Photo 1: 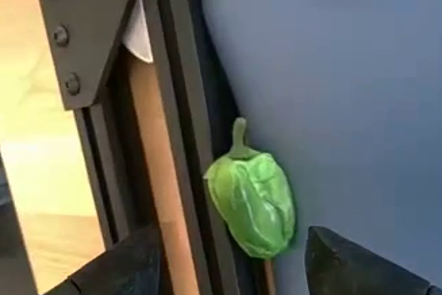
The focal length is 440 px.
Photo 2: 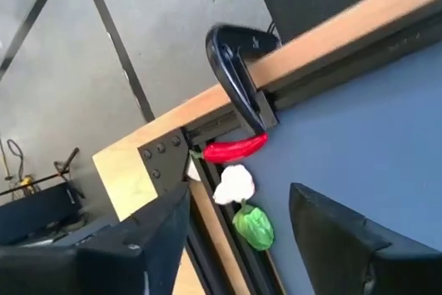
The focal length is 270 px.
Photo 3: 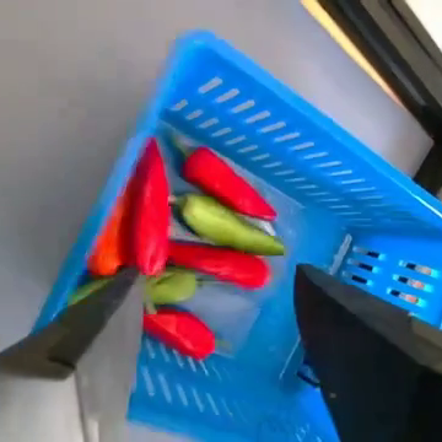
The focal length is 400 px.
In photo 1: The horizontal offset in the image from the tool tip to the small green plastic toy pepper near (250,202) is 1.1 cm to the right.
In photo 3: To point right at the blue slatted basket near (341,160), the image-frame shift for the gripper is up.
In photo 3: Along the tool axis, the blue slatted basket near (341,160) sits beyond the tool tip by 4.8 cm.
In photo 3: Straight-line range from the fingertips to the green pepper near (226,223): 6.6 cm.
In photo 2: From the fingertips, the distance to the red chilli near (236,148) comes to 8.8 cm.
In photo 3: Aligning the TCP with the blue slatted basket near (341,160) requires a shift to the right.
